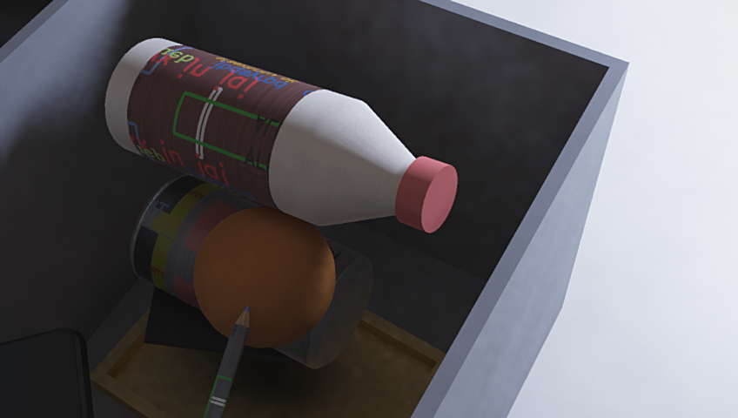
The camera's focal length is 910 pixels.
[request] which is nearer, pixel (156, 50) or pixel (181, 386)
[reply] pixel (156, 50)
[request] The ball at (265, 275) — depth? (Unit: cm) Number only.
[reply] 39.8
[request] For pixel (591, 240) and pixel (353, 174), which is farther from the camera?
[reply] pixel (591, 240)
[request] If I'm looking through this camera, how far away is the bottle at (271, 138)? (Unit: cm) Number only.
[reply] 39.1
[request] Figure out whether pixel (516, 166) or pixel (261, 252) is nearer the camera.
[reply] pixel (261, 252)
[request] Camera distance of pixel (412, 188)? (Unit: cm) Number only.
[reply] 37.5
